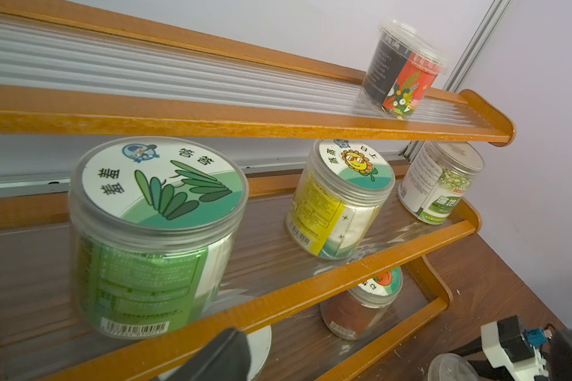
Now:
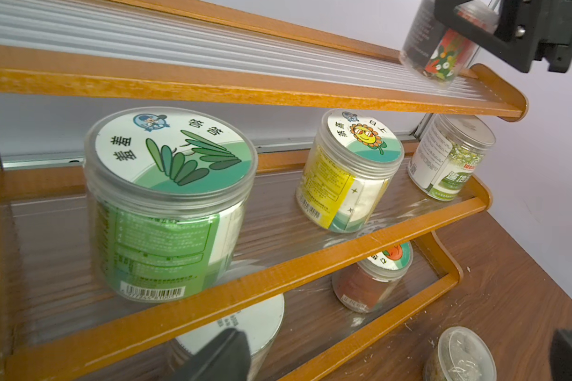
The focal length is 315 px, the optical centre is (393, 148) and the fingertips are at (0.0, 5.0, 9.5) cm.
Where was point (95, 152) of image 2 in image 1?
[82, 186]
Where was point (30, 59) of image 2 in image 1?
[21, 98]
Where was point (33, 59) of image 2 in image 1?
[25, 98]
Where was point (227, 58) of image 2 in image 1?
[220, 90]
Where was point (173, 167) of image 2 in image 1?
[162, 200]
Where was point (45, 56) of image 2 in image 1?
[37, 94]
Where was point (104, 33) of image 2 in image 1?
[98, 67]
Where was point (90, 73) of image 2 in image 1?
[82, 111]
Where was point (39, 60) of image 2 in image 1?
[31, 99]
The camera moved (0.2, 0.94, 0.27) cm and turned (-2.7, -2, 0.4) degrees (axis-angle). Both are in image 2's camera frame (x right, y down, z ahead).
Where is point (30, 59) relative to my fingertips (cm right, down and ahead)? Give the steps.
Match in image 1: (21, 98)
Lens distortion: small
Corrected for the turn = (21, 98) rotated by (2.7, 2, -0.4) degrees = (43, 87)
Parallax in y = 87 - 59 = 28 px
Pixels from centre = 87 - 148 = -61 px
Depth = (focal length * move down - pixels from centre * move ahead) / parallax = (315 * 0.94 - (-61) * 0.27) / 28 = (296.1 - (-16.47)) / 28 = 312.57 / 28 = 11.2 cm
Right of the camera: about -13.0 cm
Down from the camera: about -3.0 cm
From the fingertips = (right, down, depth) - fingertips = (-13.0, -3.0, 11.2) - (0.0, 5.0, 9.5) = (-13.0, -8.0, 1.7) cm
If I closed now, would that point be between the fingertips? no
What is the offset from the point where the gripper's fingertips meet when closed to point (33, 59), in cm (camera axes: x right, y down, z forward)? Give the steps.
Match in image 1: (25, 98)
Lens distortion: small
Corrected for the turn = (25, 98) rotated by (2.7, 2, -0.4) degrees = (47, 87)
Parallax in y = 87 - 59 = 28 px
Pixels from centre = 87 - 148 = -61 px
Depth = (focal length * move down - pixels from centre * move ahead) / parallax = (315 * 0.94 - (-61) * 0.27) / 28 = (296.1 - (-16.47)) / 28 = 312.57 / 28 = 11.2 cm
Right of the camera = (x - centre x) * depth / focal length = (33 - 393) * 11.2 / 315 = -12.8 cm
Down from the camera = (y - centre y) * depth / focal length = (59 - 148) * 11.2 / 315 = -3.2 cm
From the fingertips = (right, down, depth) - fingertips = (-12.8, -3.2, 11.2) - (0.0, 5.0, 9.5) = (-12.8, -8.2, 1.7) cm
If I closed now, would that point be between the fingertips? no
